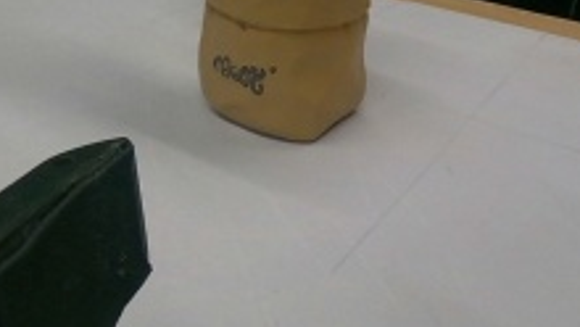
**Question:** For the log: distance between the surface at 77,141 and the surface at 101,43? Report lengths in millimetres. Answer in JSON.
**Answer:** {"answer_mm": 120}

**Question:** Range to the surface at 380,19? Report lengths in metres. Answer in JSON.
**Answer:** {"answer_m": 0.417}

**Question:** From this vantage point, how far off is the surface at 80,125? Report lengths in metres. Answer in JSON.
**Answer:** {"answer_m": 0.300}

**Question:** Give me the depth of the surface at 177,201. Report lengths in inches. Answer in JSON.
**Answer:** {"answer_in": 9.7}

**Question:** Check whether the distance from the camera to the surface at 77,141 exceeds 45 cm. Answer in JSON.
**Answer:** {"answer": false}

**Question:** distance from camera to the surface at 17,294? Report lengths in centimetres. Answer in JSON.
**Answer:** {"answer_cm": 6.6}

